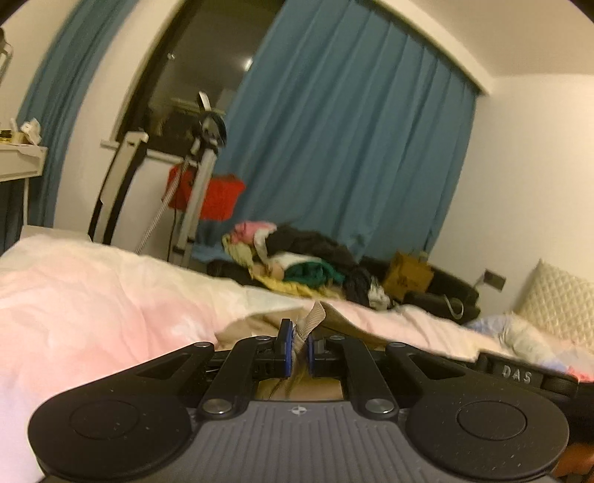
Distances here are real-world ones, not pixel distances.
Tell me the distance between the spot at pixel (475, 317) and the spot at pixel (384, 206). 93 centimetres.
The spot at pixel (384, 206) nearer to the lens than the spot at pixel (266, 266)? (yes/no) No.
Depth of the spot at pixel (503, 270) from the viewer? 140 centimetres.
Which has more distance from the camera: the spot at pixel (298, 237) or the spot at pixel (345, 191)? The spot at pixel (345, 191).
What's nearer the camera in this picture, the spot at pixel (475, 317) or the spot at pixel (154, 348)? The spot at pixel (154, 348).
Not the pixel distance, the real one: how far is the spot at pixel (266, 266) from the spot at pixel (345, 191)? 75 centimetres.
